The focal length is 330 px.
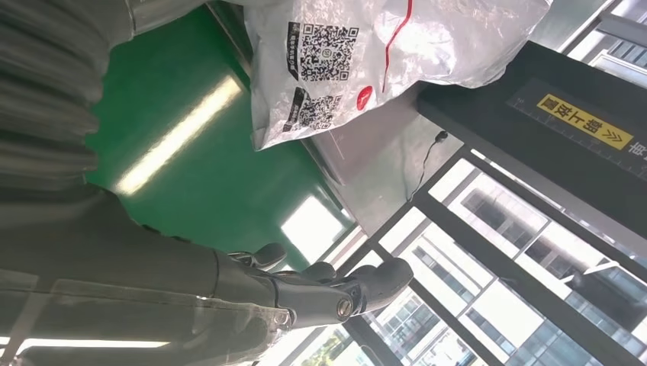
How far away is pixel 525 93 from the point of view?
348mm

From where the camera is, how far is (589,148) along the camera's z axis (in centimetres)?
30.8

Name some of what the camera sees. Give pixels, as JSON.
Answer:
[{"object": "package", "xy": [343, 69]}]

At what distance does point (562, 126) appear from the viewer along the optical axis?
32.4cm

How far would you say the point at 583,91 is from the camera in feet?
1.081

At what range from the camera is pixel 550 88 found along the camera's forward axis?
34.1 centimetres

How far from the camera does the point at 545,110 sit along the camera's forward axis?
1.099 ft
